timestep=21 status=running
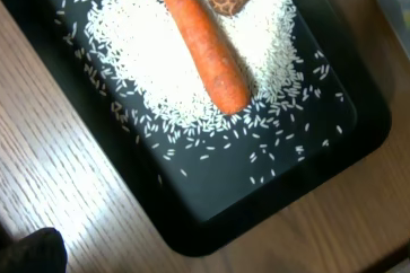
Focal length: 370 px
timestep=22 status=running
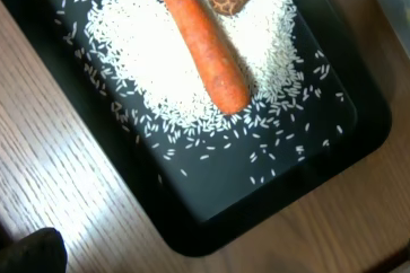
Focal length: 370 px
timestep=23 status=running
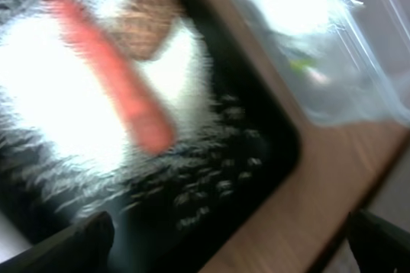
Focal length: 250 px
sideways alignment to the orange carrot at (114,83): 0.077 m to the left
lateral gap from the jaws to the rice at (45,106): 0.125 m to the left
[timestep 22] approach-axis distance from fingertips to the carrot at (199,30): 0.193 m
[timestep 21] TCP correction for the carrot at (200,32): 0.027 m to the left, 0.011 m up
